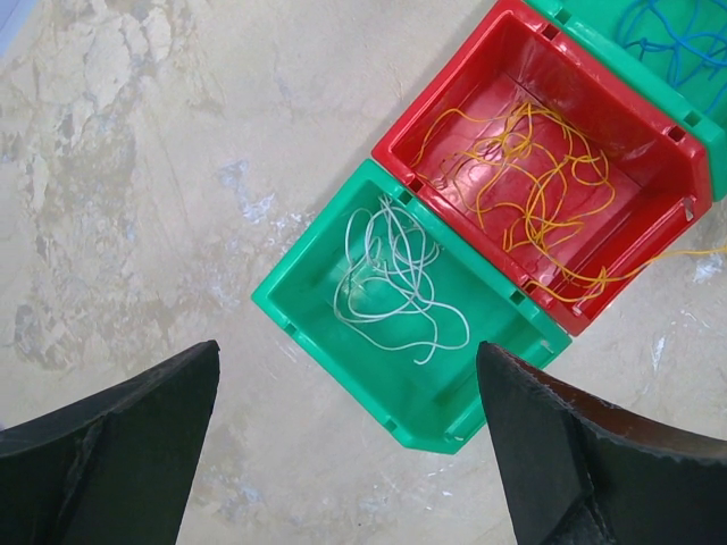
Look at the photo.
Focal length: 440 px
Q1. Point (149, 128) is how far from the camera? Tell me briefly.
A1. The camera sees point (149, 128) at a depth of 38.2cm.

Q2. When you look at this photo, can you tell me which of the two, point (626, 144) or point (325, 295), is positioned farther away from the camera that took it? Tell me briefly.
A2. For point (626, 144) versus point (325, 295), the deeper object is point (325, 295).

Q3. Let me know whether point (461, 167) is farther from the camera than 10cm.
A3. Yep

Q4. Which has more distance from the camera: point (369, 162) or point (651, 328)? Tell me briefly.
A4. In this photo, of point (651, 328) and point (369, 162), the more distant one is point (651, 328).

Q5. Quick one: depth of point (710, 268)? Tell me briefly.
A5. Point (710, 268) lies at roughly 30.7cm from the camera.

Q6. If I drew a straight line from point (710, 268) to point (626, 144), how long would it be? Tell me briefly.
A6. Measured point to point, point (710, 268) and point (626, 144) are 11.5cm apart.

